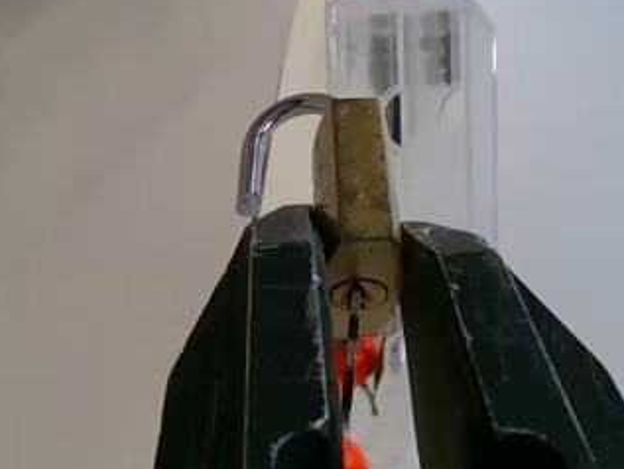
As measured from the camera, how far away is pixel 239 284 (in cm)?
8.1

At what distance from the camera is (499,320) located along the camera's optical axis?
0.242 ft

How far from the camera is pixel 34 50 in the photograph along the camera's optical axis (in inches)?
7.71

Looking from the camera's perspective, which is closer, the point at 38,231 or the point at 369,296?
the point at 369,296

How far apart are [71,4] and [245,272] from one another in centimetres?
15.7

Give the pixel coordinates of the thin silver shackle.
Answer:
[260,140]

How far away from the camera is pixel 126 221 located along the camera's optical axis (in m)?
0.236

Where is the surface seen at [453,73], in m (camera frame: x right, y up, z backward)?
(0.084, 0.095, -0.455)

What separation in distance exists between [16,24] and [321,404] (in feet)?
0.524

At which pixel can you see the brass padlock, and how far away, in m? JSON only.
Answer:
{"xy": [361, 198], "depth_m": 0.101}

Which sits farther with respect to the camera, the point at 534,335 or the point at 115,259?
the point at 115,259

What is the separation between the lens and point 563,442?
6.4 centimetres

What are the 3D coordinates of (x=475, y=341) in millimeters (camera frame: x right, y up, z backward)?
(15, -9, -70)

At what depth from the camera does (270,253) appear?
0.088 m

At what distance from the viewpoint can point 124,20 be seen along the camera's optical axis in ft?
0.780

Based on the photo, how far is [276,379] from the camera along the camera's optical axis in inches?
2.61

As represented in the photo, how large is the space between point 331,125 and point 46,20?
0.122 meters

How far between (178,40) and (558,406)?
0.233 meters
